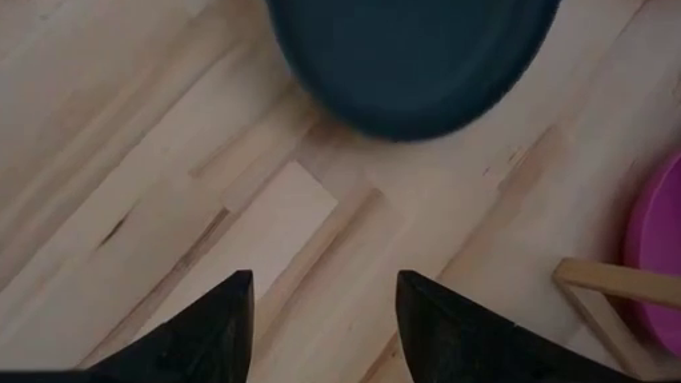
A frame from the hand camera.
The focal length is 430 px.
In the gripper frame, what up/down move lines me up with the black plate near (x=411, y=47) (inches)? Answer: up by 2.5 in
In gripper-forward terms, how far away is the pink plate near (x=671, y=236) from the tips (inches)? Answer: approximately 9.9 in
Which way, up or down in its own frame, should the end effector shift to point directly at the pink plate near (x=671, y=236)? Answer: down
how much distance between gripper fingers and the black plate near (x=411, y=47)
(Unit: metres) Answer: approximately 0.207 m
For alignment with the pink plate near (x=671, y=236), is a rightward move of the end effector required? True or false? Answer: true
